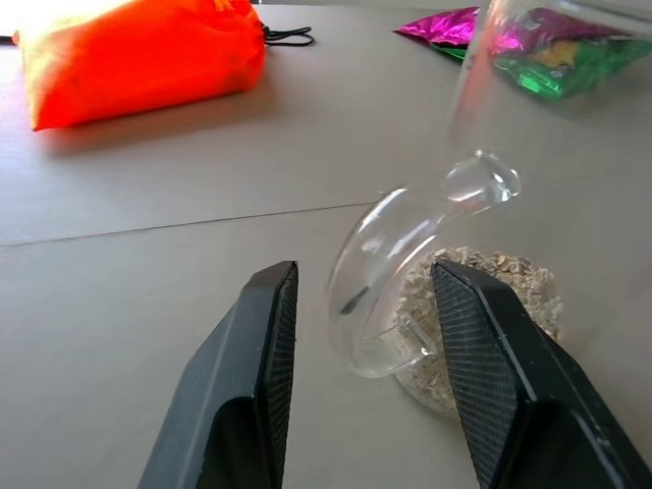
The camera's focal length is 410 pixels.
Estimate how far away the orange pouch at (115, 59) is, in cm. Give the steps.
Actual size ≈ 15.7 cm
Edges: (26, 78), (261, 30)
Size in the image = √((261 − 26)² + (78 − 30)²) = 240 px
Depth = focal length × actual size ÷ size in the image = 410 × 15.7 ÷ 240 = 26.8 cm
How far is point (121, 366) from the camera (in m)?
0.15
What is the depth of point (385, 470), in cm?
13.0
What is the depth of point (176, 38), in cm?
26.3
